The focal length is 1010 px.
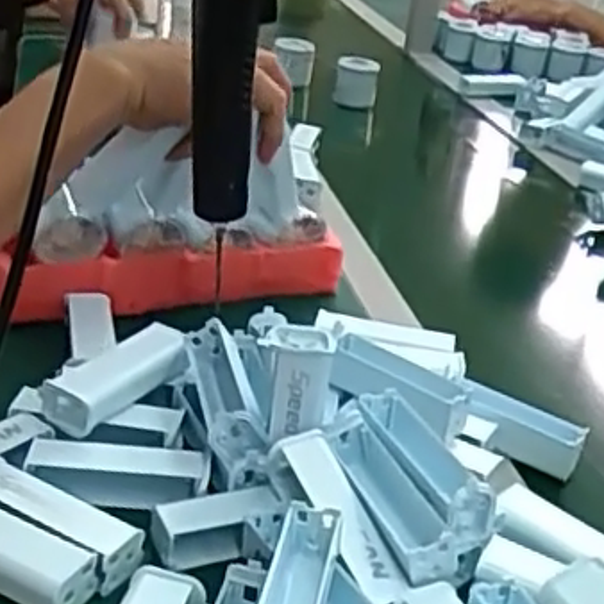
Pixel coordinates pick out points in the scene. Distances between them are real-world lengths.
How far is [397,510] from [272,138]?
1.065ft

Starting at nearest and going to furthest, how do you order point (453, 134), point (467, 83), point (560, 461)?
point (560, 461)
point (467, 83)
point (453, 134)

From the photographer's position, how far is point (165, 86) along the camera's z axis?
649 millimetres

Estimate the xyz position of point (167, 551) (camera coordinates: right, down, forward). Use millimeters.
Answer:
(-70, 129, 521)

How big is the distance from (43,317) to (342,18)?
1.487 metres

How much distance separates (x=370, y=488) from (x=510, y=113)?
1.038m

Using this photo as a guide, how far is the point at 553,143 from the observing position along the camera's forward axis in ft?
4.269

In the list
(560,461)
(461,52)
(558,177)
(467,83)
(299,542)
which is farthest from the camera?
(461,52)

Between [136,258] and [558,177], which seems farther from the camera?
[558,177]

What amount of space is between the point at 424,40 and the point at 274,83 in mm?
1083

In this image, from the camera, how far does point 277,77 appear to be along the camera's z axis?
2.424 feet

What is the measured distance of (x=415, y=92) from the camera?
1901 mm

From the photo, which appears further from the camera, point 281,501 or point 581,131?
point 581,131

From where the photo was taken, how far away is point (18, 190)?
573 mm

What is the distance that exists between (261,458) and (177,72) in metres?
0.259

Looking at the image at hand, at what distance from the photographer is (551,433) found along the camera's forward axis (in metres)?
0.637

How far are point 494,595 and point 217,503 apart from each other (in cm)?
15.0

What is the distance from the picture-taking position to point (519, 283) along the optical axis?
1.686 metres

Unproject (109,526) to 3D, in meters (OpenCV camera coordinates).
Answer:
(-0.099, 0.115, 0.516)

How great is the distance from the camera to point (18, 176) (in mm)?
580

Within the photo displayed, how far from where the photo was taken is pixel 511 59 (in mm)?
1629

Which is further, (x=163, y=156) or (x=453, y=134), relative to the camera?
(x=453, y=134)

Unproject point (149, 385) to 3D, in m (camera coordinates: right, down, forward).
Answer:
(-0.095, 0.052, 0.626)
